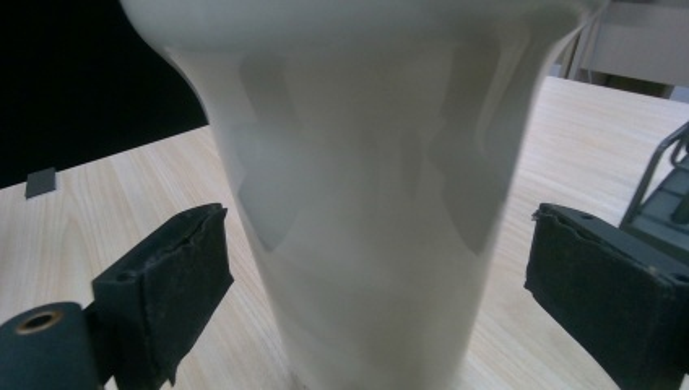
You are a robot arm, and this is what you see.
Between the point at (553, 255) and the point at (589, 161), which is nearer the lens?
The point at (553, 255).
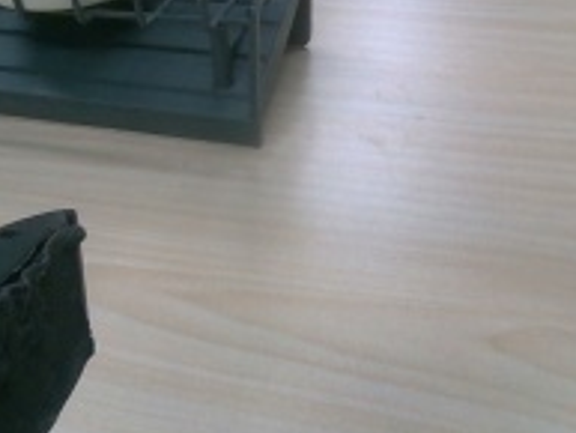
Between the point at (246, 61) and the point at (523, 365), which is nearer the lens?
The point at (523, 365).
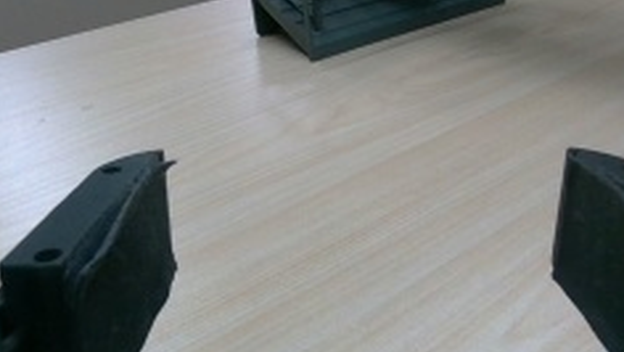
Between the point at (408, 189) and the point at (27, 11), which is nearer the lens?
The point at (408, 189).
